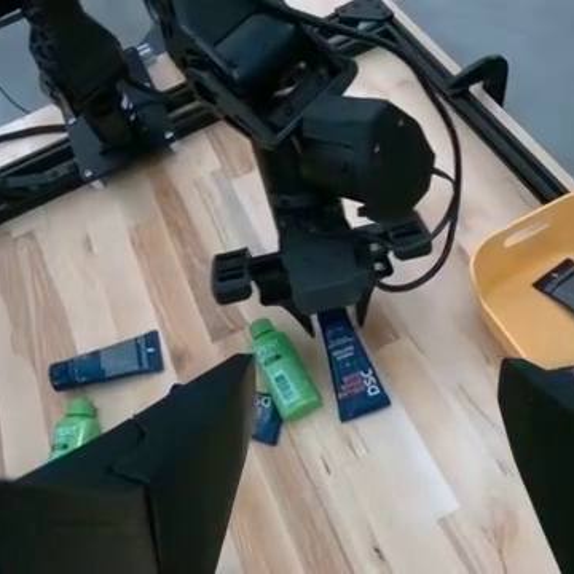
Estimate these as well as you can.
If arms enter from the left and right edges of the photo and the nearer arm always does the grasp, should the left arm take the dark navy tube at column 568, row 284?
No
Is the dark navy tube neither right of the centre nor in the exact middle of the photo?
No
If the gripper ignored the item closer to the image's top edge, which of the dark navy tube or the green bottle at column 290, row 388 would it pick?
The green bottle
